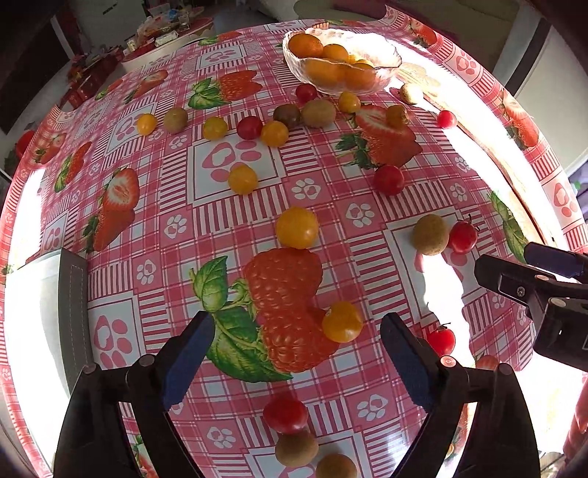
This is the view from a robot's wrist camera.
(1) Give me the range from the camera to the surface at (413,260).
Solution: It's about 13.4 cm away.
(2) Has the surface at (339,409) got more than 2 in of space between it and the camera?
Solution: yep
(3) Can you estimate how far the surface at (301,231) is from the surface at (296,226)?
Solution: It's about 0.4 cm.
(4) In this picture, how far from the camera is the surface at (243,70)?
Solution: About 21.1 cm.
